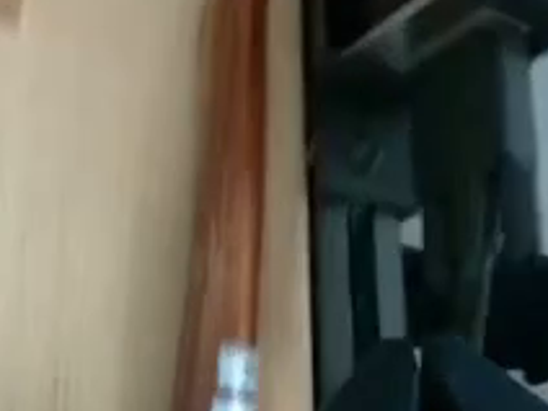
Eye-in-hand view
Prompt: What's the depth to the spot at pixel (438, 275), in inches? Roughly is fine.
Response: about 6 in

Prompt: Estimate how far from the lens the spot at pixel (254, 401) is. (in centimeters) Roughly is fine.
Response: about 14 cm

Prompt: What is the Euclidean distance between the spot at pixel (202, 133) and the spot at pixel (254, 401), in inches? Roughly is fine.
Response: about 2 in

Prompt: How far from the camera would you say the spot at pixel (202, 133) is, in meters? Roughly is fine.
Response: about 0.15 m

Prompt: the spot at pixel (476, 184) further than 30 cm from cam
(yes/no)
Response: no

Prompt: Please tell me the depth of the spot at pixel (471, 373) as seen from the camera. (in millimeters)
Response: about 89 mm

